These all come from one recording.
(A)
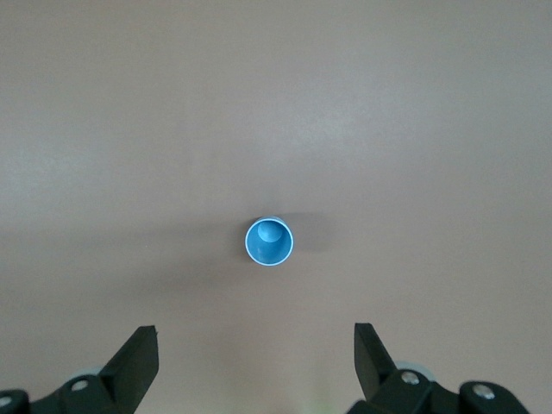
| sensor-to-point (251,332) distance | 678 millimeters |
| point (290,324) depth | 674 millimeters |
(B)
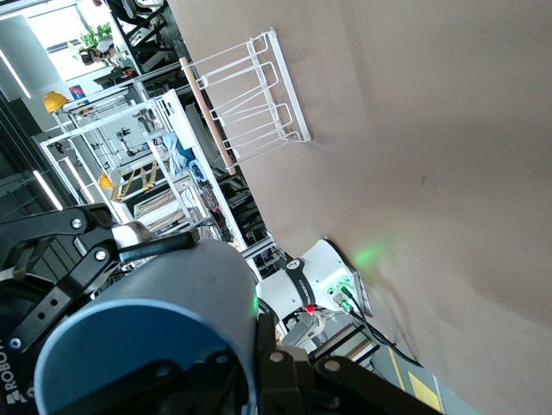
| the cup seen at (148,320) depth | 179 millimeters |
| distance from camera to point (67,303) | 211 millimeters |
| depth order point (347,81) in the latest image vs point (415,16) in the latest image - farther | point (347,81) in the latest image |
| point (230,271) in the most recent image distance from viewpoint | 164 millimeters |
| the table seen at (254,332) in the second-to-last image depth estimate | 678 millimeters |
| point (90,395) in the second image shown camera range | 98 millimeters |
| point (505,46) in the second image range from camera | 293 millimeters |
